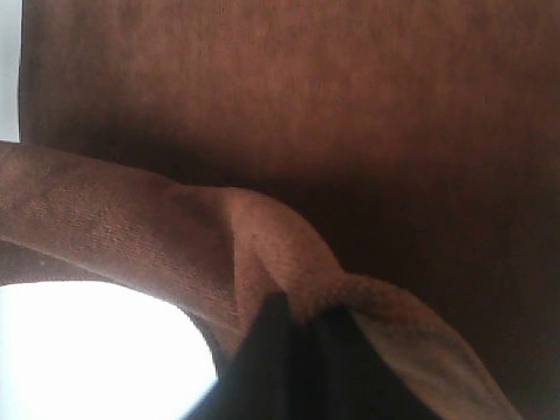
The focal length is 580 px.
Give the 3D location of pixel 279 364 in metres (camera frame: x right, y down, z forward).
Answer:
(0.000, 0.023, 0.089)

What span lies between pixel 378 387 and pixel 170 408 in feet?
0.83

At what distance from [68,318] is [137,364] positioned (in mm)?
61

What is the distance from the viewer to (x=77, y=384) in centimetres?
36.0

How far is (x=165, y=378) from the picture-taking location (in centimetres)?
31.4

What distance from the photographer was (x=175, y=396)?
0.31 meters

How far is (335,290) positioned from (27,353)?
33.5 cm

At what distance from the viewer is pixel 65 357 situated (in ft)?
1.19

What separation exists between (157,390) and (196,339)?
4.7 cm

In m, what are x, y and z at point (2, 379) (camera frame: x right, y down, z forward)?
(-0.186, 0.114, 0.410)

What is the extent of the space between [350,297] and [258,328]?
2.0cm

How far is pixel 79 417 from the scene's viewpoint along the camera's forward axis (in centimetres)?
36.4

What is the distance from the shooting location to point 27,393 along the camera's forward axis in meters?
0.40

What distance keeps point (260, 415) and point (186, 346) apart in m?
0.23

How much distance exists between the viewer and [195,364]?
0.30 metres

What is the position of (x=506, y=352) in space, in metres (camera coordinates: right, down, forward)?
(0.074, 0.046, 0.193)

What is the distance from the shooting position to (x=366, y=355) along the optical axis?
9.1 centimetres

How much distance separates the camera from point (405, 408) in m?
0.08
